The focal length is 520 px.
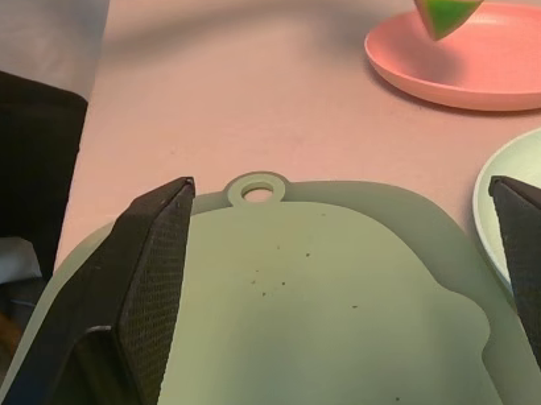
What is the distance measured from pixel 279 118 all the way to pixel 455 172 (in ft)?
0.409

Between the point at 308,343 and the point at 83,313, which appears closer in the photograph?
the point at 83,313

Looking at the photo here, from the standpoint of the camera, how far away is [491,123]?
318 millimetres

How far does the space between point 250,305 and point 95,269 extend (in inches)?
5.41

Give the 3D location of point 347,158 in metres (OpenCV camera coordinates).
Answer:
(0.046, -0.026, 0.305)

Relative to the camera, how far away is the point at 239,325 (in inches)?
8.56

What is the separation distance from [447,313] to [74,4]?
33.96 inches

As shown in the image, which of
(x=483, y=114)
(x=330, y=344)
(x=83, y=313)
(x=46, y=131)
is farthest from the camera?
(x=46, y=131)

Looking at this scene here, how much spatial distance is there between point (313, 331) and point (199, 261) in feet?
0.218

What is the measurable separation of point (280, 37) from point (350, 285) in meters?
0.300

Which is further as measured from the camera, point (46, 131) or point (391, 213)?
point (46, 131)

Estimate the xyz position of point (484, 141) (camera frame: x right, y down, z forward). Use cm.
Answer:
(12.9, -3.6, 30.4)

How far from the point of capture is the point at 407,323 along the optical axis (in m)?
0.210

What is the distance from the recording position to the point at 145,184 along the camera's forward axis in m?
0.308

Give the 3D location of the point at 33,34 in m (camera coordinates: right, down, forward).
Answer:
(-0.411, -0.291, 0.901)

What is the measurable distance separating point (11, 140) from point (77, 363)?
0.453 metres

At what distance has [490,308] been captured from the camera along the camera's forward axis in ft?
0.705

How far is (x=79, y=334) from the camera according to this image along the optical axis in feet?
0.263

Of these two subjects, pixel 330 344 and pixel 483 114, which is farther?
pixel 483 114

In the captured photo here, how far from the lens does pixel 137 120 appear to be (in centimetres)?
36.8

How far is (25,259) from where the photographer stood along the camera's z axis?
1.136 metres

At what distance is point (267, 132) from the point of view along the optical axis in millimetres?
338

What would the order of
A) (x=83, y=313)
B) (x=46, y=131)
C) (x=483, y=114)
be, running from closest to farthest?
(x=83, y=313), (x=483, y=114), (x=46, y=131)
